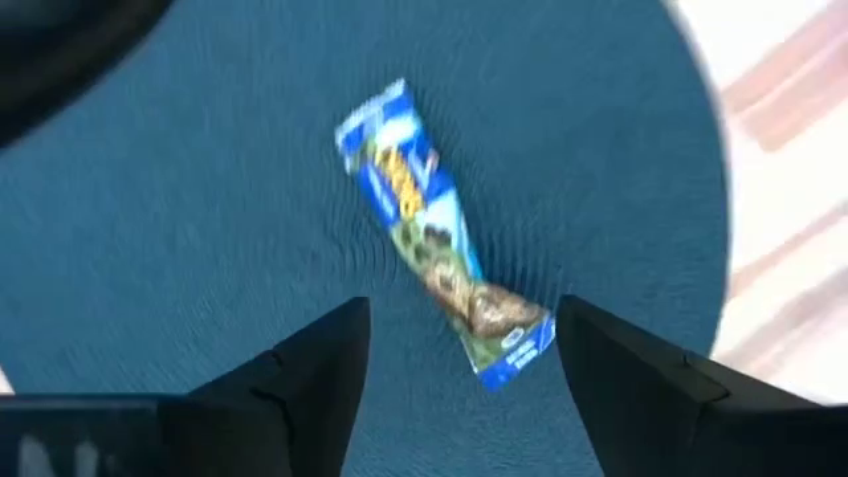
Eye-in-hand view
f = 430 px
[request] How much reach is still needed along the approach axis to get level with the blue-and-white granola bar @ (443, 259), in cm?
[reply] 8.1 centimeters
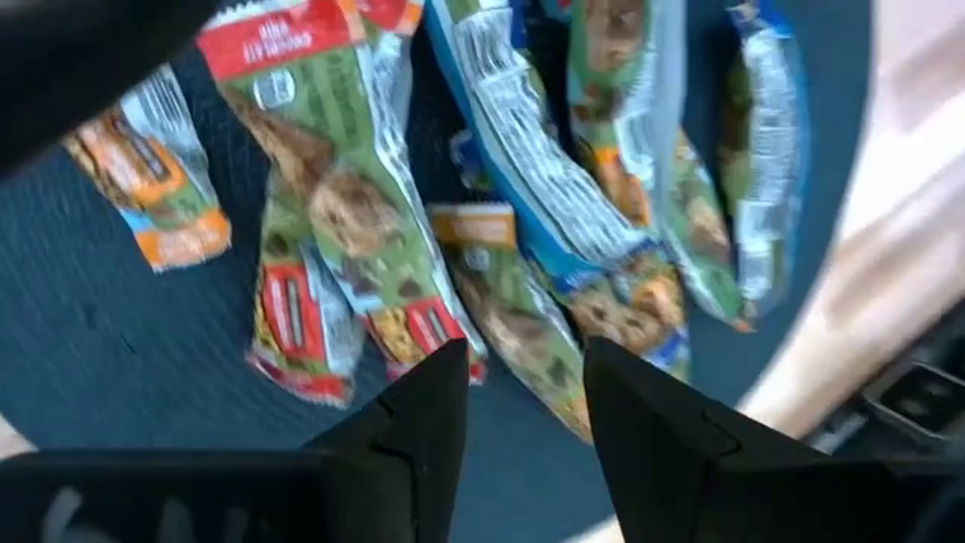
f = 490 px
[request] How much reach is still needed along the approach axis to get level with the granola bars @ (498, 227), in cm?
[reply] 6.3 centimeters
